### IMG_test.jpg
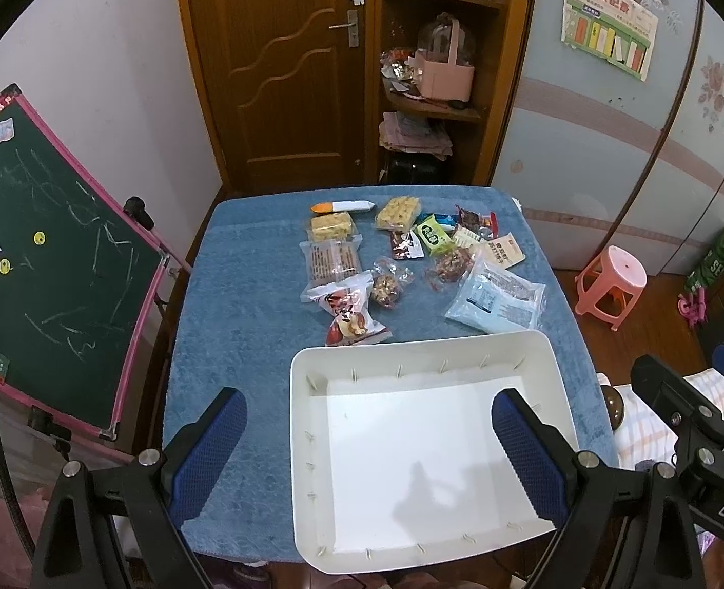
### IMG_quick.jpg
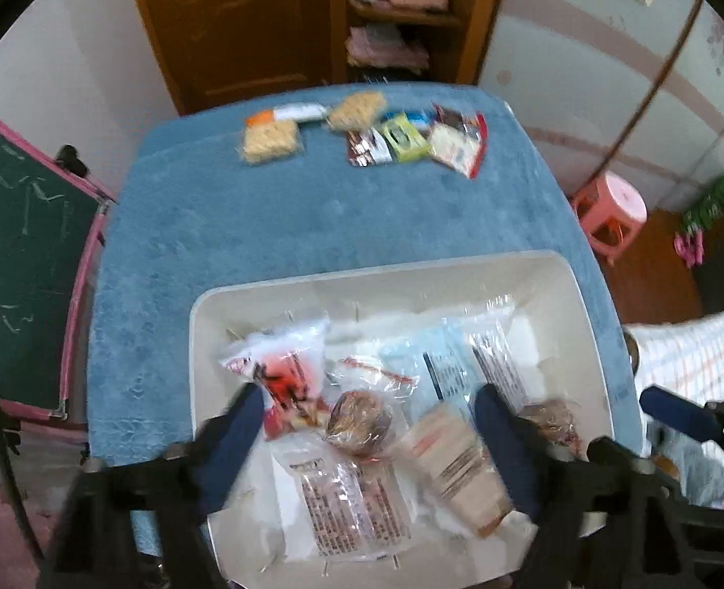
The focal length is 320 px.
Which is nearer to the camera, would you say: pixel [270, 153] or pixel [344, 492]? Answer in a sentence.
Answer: In this photo, of pixel [270, 153] and pixel [344, 492], the one closer to the camera is pixel [344, 492].
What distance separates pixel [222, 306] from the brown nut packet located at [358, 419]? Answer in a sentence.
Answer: The estimated distance from the brown nut packet located at [358, 419] to pixel [222, 306] is 13.6 centimeters.
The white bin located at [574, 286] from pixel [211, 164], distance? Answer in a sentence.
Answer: Measured in 3D, the distance from the white bin located at [574, 286] to pixel [211, 164] is 46.5 centimeters.
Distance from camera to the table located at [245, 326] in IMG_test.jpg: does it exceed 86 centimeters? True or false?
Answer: false
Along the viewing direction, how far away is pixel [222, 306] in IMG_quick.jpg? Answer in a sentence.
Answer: The depth of pixel [222, 306] in IMG_quick.jpg is 23.1 centimeters.
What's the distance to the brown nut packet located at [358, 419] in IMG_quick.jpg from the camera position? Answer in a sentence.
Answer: From where the picture was taken, the brown nut packet located at [358, 419] in IMG_quick.jpg is about 22.4 centimeters away.
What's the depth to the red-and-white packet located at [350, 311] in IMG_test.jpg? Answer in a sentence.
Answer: The red-and-white packet located at [350, 311] in IMG_test.jpg sits 41.0 centimeters from the camera.
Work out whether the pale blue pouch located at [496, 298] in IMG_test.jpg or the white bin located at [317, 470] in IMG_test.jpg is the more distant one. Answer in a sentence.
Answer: Comparing the white bin located at [317, 470] in IMG_test.jpg and the pale blue pouch located at [496, 298] in IMG_test.jpg, the more distant object is the pale blue pouch.
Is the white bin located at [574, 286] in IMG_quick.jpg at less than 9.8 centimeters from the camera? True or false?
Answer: false
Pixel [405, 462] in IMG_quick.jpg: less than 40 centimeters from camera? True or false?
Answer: true
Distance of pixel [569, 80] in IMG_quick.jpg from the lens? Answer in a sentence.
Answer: By my estimate, pixel [569, 80] in IMG_quick.jpg is 69.1 centimeters from the camera.
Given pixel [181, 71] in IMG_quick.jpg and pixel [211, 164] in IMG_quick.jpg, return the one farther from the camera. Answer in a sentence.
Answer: Of the two, pixel [181, 71] in IMG_quick.jpg and pixel [211, 164] in IMG_quick.jpg, the farther is pixel [181, 71] in IMG_quick.jpg.
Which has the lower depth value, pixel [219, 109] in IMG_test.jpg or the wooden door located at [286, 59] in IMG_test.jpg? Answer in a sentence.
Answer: Out of pixel [219, 109] in IMG_test.jpg and the wooden door located at [286, 59] in IMG_test.jpg, closest to the camera is the wooden door located at [286, 59] in IMG_test.jpg.
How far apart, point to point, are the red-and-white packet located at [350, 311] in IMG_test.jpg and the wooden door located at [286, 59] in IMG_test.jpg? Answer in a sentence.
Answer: In the real scene, the red-and-white packet located at [350, 311] in IMG_test.jpg and the wooden door located at [286, 59] in IMG_test.jpg are separated by 139.7 centimeters, point to point.
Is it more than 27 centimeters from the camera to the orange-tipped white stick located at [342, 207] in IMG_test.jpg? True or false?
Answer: true
